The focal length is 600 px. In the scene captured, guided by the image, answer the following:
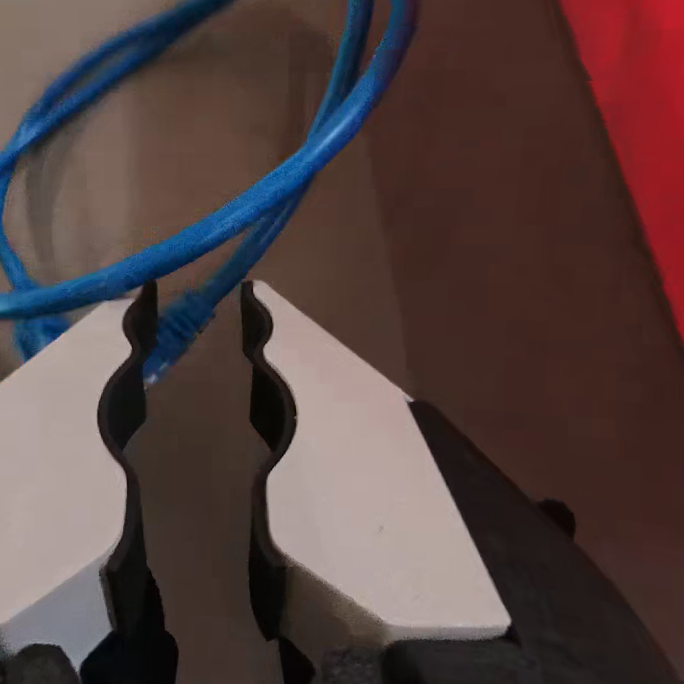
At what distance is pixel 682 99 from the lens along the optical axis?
130 mm

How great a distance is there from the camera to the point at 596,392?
6.62 inches

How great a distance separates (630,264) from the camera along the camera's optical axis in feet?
0.579

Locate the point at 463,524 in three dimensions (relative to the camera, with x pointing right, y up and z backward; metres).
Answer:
(0.013, -0.023, -0.080)

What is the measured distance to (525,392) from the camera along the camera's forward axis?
0.170 m

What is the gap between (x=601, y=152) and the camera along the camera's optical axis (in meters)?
0.187

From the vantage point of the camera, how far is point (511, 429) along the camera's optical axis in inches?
6.60

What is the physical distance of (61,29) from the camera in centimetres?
24.0

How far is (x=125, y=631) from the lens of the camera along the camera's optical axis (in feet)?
0.529

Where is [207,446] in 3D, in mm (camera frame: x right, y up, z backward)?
(-42, -32, -177)

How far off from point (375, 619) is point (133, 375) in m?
0.056

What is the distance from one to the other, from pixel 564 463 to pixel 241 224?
9.9 cm

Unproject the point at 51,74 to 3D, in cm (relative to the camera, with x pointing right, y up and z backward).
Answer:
(-12.5, 11.5, -23.3)

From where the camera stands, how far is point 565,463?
16.4 cm
